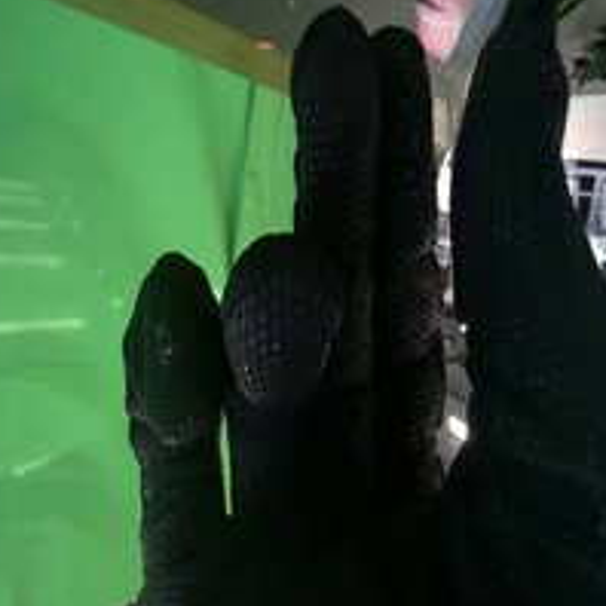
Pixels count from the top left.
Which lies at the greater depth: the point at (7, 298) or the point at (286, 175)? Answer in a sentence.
For the point at (7, 298) versus the point at (286, 175), the deeper object is the point at (286, 175).
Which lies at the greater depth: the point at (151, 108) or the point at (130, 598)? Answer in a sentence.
For the point at (151, 108) versus the point at (130, 598), the deeper object is the point at (130, 598).
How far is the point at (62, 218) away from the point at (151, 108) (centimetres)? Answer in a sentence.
Measured in 3D, the distance from the point at (62, 218) to the point at (151, 108) is 31.2 centimetres.
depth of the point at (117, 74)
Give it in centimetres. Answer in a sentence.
The image puts the point at (117, 74) at a depth of 98.9 centimetres.
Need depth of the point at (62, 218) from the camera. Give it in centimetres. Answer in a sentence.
The estimated depth of the point at (62, 218) from the camera is 97.6 centimetres.
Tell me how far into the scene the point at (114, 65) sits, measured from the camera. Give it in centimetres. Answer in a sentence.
The point at (114, 65) has a depth from the camera of 97.9 centimetres.
